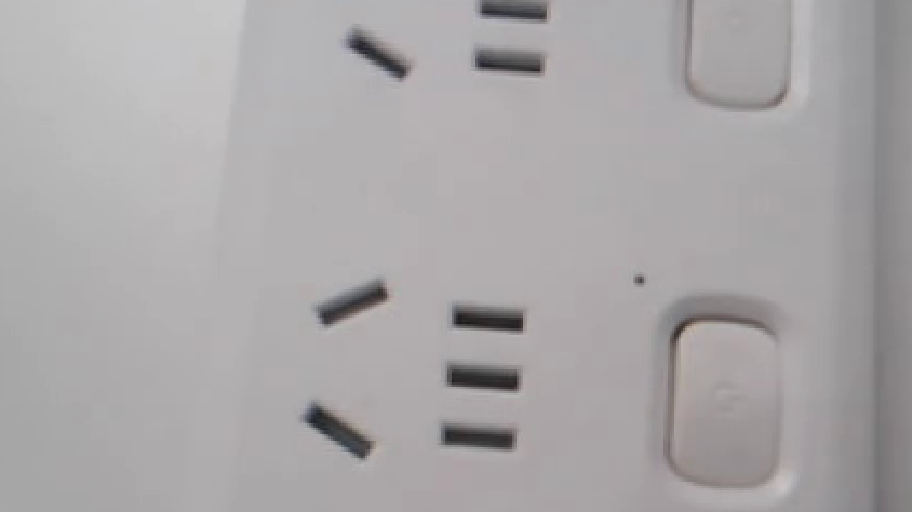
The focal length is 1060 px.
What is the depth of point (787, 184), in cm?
11.5
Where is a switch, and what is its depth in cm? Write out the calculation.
Position in the image: (725, 400)
Edge pixels: (721, 484), (730, 322)
Size in pixels = sqrt((730 - 721)**2 + (484 - 322)**2) = 162 px
Real size ~ 1.7 cm
Depth = focal length * real size / size in pixels = 1060 * 1.7 / 162 = 11.1 cm
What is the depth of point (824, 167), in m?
0.12
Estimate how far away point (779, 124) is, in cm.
11.7
